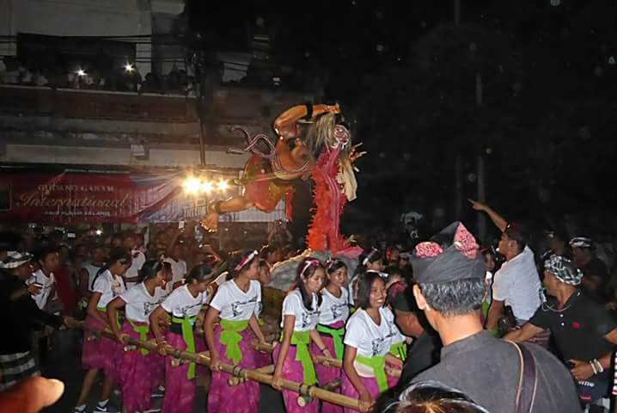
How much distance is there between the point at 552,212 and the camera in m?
13.9

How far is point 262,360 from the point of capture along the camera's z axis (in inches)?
288

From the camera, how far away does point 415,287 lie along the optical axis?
99.9 inches

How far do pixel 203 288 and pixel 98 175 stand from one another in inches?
286

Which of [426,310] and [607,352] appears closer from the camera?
[426,310]

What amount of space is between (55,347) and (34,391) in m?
8.90

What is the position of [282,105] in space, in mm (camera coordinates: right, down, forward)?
(-689, -2655, 16125)

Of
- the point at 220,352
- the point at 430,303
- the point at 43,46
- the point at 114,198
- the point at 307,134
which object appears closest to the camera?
the point at 430,303

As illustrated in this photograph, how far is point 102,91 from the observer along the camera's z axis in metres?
14.4

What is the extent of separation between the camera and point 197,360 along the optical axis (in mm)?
6121

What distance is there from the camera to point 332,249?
10.2m

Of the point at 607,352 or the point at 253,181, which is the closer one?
the point at 607,352

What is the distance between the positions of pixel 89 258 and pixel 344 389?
7313 mm

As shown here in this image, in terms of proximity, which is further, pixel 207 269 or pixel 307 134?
pixel 307 134

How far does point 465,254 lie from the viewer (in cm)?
247

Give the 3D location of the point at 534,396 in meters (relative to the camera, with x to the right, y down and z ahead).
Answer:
(0.80, 0.68, 2.19)

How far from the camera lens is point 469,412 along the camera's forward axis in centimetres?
143

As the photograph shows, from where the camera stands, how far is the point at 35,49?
15969mm

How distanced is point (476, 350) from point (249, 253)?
13.9 ft

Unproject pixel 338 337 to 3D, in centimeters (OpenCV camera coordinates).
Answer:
(32, 143, 668)

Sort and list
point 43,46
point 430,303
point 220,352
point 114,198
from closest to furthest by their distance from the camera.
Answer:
point 430,303, point 220,352, point 114,198, point 43,46

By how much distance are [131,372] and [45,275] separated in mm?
2343

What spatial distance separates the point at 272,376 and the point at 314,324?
2.82 feet
